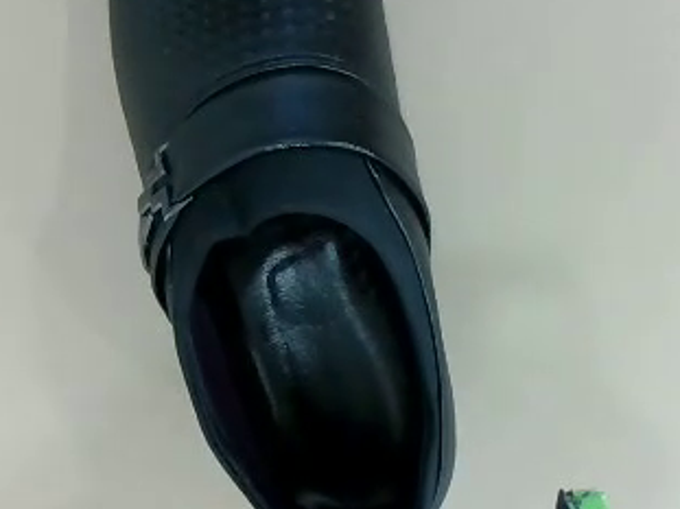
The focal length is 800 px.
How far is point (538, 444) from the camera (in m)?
0.302
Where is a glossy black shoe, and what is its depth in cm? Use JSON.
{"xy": [283, 204], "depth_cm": 17.6}
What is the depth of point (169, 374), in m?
0.296
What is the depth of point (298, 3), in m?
0.200
